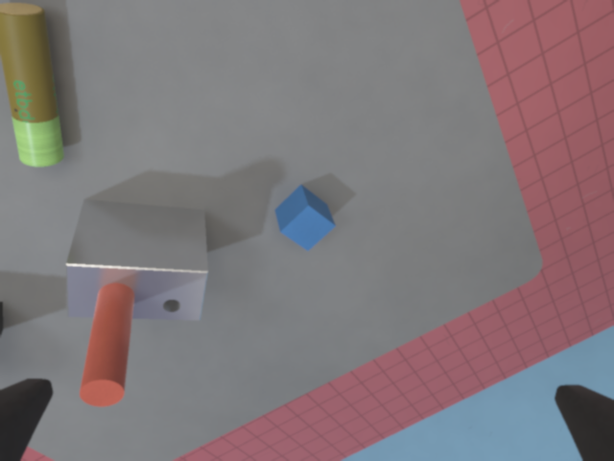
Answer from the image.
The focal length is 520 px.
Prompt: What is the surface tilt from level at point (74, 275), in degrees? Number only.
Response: 0

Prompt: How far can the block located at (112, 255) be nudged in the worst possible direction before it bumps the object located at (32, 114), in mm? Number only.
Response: 29

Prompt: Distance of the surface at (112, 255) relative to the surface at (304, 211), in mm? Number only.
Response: 95

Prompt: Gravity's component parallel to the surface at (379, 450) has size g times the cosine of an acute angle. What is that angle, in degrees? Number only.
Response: 0

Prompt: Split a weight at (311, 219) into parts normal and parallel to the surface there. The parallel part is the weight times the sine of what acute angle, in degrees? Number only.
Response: 0

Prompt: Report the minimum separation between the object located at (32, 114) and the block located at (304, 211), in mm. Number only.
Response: 109

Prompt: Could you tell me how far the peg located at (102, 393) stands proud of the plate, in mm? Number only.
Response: 54

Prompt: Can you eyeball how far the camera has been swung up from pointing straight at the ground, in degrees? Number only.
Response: 38

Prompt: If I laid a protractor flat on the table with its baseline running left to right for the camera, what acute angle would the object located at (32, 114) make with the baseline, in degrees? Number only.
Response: 82

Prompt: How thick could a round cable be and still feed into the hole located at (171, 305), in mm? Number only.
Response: 8

